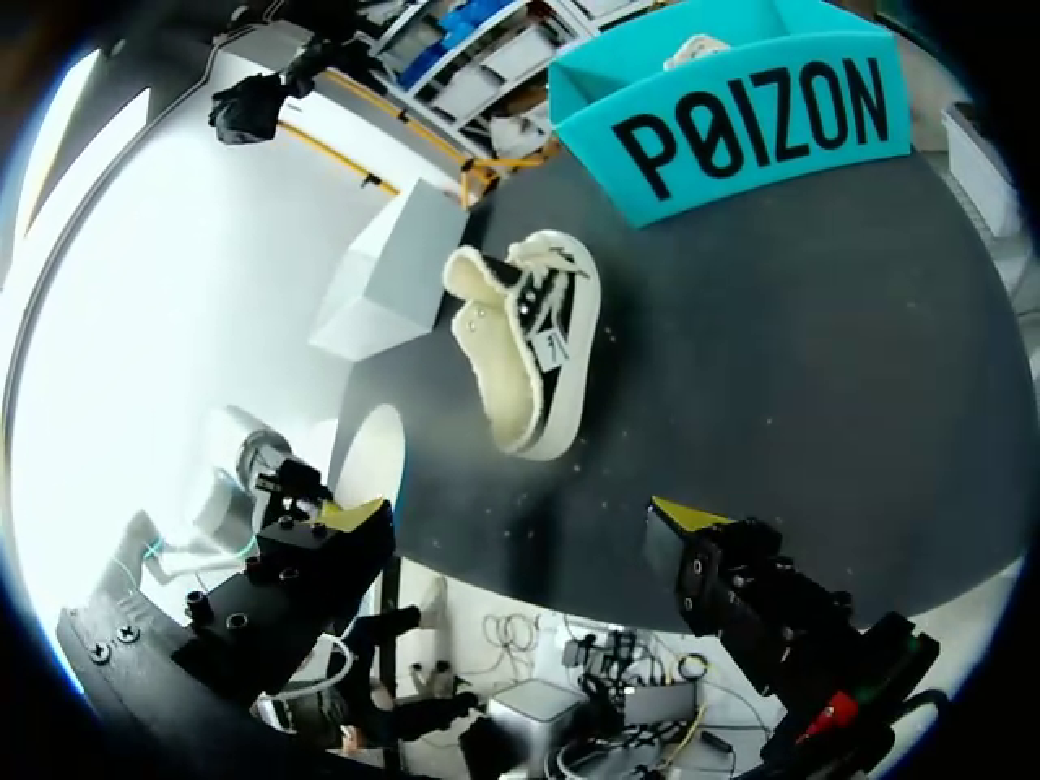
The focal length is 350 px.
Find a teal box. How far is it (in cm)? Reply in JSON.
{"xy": [676, 117], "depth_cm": 21.0}
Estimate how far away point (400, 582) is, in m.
1.55
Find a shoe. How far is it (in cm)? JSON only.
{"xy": [525, 320], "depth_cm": 28.9}
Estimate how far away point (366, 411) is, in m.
0.67
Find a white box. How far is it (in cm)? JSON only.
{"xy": [381, 304], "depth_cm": 50.8}
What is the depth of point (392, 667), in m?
1.38
